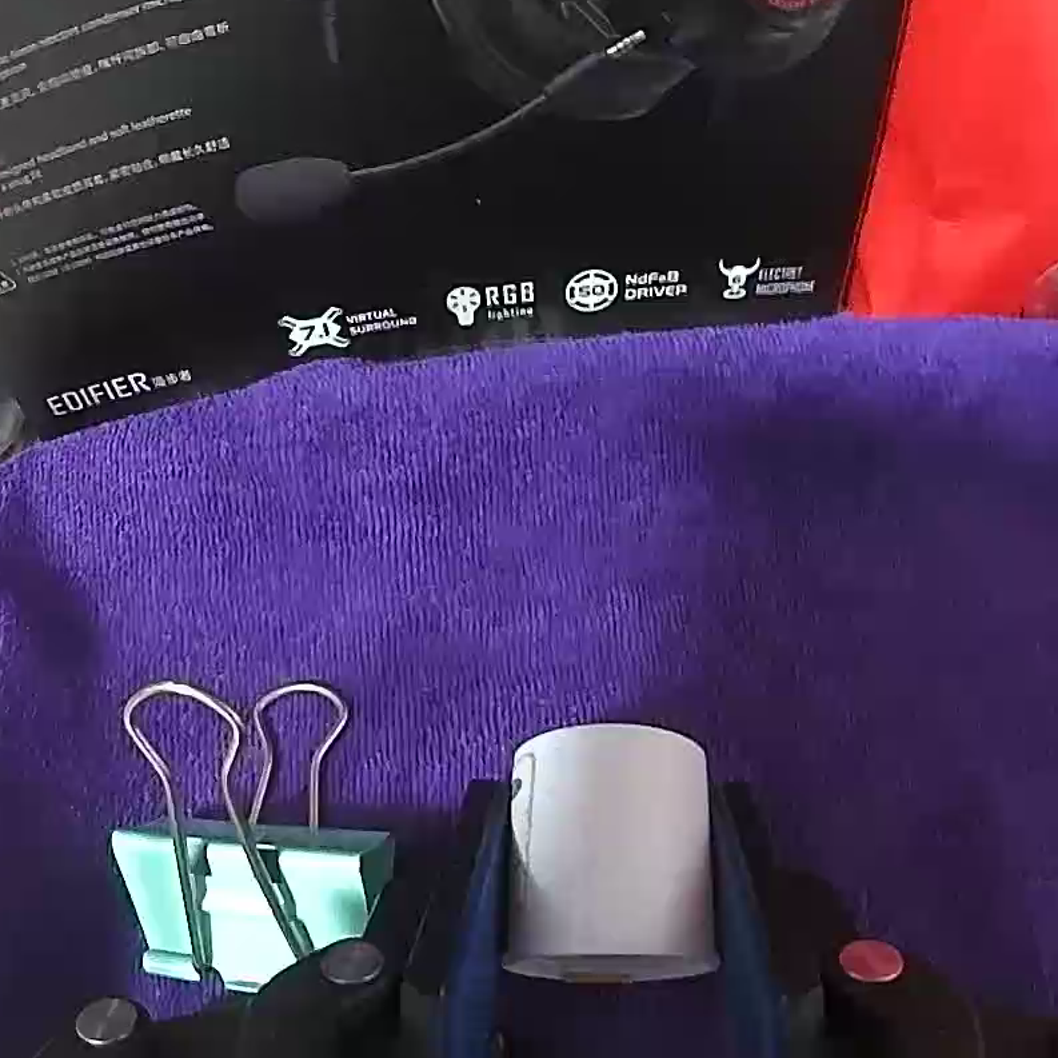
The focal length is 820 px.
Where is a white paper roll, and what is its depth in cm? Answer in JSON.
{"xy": [615, 891], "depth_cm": 9.8}
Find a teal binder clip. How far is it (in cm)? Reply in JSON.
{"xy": [236, 897], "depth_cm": 10.4}
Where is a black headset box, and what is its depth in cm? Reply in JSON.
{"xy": [296, 18], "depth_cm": 10.8}
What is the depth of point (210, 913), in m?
0.105
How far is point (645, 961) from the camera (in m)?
0.098
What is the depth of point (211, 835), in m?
0.105
